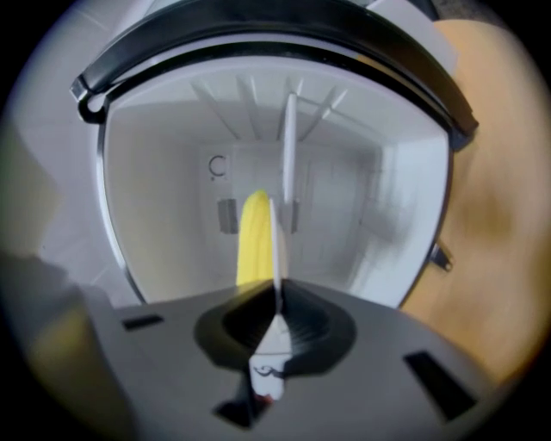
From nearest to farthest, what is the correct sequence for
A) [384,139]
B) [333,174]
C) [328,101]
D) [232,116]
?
[328,101]
[232,116]
[384,139]
[333,174]

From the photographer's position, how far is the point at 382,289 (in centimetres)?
19.8

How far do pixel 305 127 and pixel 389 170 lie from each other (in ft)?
0.57

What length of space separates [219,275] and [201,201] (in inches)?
8.25

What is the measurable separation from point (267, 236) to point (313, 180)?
20.5 centimetres

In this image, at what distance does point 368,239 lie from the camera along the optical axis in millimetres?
255

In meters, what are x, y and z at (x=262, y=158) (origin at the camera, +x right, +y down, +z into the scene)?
(-0.032, -0.127, 0.262)

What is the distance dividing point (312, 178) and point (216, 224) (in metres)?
0.25

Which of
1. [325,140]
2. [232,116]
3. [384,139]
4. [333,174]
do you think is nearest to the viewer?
[232,116]

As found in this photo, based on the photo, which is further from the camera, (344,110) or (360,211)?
(360,211)

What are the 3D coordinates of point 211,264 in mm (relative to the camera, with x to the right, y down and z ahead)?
(-179, 127, 319)

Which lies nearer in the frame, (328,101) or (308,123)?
(328,101)

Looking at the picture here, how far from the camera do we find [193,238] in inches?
9.64

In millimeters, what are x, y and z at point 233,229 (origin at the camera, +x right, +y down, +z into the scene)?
(-106, 28, 307)

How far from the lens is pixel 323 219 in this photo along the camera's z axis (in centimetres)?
31.0

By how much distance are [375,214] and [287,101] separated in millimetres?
256

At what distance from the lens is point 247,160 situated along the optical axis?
0.26m

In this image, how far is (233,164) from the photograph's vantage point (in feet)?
0.86

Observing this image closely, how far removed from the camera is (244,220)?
139 mm

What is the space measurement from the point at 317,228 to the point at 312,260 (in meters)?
0.10

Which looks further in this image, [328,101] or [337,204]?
[337,204]

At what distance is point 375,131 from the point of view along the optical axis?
136mm

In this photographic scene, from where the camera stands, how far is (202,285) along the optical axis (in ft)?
0.85
